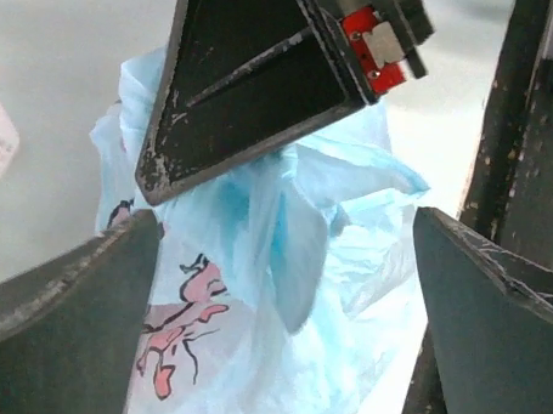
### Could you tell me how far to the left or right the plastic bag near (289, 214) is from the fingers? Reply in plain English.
0.1 cm right, approximately.

